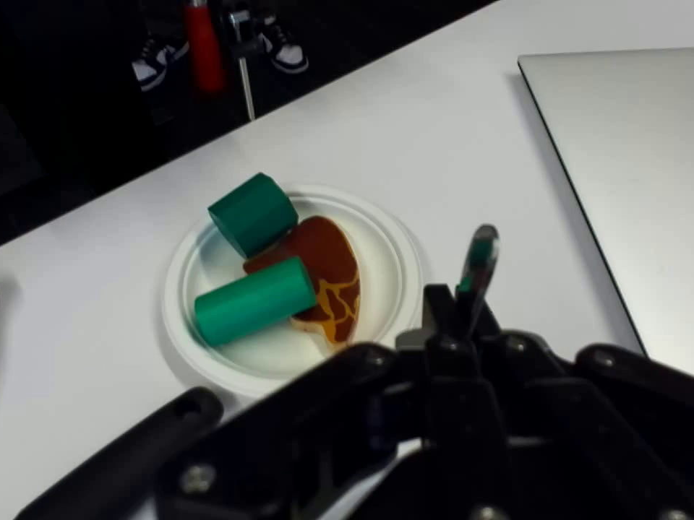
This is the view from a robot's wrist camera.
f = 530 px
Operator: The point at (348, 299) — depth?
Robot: 30.7 cm.
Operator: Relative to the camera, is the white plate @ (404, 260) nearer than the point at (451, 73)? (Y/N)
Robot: Y.
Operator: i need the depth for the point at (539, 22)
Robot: 50.0 cm.
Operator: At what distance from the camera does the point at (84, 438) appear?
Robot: 27.3 cm.
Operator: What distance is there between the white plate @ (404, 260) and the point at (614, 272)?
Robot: 12.8 cm.
